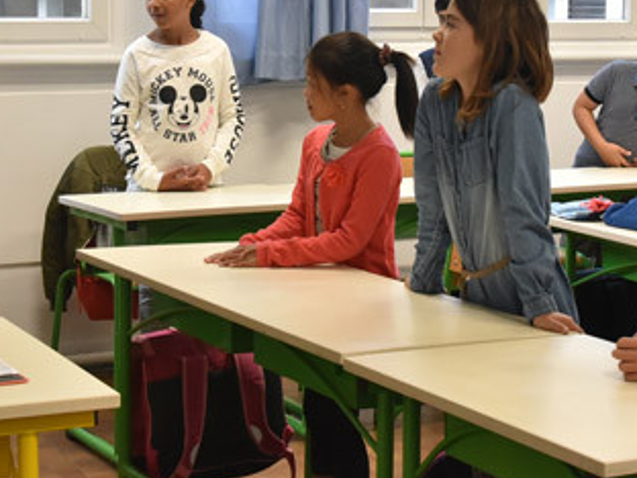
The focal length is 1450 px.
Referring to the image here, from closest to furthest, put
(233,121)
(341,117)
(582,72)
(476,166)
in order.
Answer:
(476,166), (341,117), (233,121), (582,72)

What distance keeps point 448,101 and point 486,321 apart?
431 mm

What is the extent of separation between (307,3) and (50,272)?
4.44 ft

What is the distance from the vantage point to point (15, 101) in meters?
5.03

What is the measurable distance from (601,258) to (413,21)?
6.32 ft

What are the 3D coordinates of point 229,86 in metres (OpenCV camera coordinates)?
(-0.30, -0.51, 4.82)

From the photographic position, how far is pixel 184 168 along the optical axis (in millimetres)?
4573

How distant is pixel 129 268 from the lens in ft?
10.7

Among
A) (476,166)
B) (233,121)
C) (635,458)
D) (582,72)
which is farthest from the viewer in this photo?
(582,72)

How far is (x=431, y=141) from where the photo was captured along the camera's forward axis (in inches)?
112

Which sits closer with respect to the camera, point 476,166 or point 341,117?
point 476,166

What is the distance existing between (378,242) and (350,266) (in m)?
0.09

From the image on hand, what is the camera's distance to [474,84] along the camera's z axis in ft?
8.86

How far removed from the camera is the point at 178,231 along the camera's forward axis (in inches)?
166

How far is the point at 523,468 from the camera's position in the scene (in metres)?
2.05

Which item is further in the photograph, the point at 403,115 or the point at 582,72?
the point at 582,72

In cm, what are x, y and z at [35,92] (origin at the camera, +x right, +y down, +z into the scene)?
(-99, -51, 505)

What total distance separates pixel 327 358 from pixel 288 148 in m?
3.05

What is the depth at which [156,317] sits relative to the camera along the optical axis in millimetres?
3219

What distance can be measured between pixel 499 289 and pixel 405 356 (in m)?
0.50

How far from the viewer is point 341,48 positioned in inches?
127

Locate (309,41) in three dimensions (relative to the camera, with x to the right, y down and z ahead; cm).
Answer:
(-3, -73, 533)

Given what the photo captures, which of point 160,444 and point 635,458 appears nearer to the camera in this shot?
point 635,458
